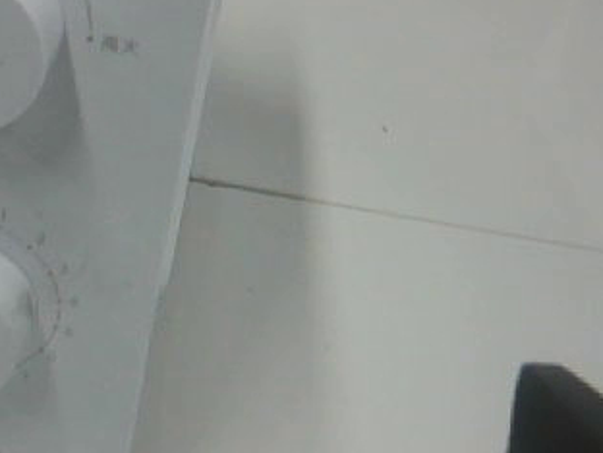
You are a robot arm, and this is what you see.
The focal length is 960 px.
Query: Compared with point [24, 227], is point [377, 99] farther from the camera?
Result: Yes
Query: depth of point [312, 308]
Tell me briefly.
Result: That's 0.431 m.
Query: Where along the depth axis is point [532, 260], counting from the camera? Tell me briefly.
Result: Around 0.507 m.
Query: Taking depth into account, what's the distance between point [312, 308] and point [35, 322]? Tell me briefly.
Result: roughly 0.215 m
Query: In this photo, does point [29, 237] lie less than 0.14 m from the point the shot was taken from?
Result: No
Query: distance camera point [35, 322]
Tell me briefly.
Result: 0.227 m.
